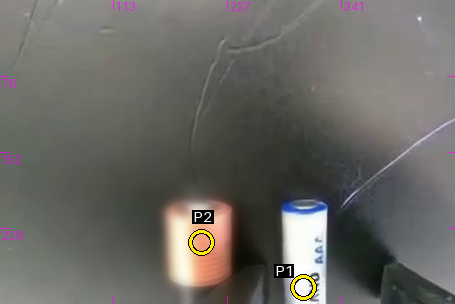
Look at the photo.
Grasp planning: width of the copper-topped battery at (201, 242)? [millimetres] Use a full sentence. The physical width of the copper-topped battery at (201, 242) comes out to 13 millimetres.
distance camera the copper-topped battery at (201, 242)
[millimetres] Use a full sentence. Measured from the camera, the copper-topped battery at (201, 242) is 87 millimetres away.
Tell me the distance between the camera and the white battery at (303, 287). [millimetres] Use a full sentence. From the viewpoint of this photo, the white battery at (303, 287) is 94 millimetres away.
